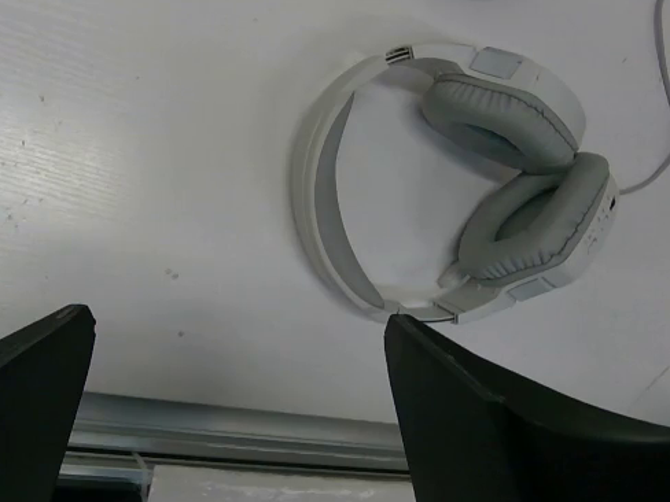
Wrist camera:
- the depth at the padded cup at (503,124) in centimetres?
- 34.1cm
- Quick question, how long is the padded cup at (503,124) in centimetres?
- 10.7cm
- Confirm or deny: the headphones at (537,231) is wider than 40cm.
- no
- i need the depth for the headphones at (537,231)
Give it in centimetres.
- 34.6cm
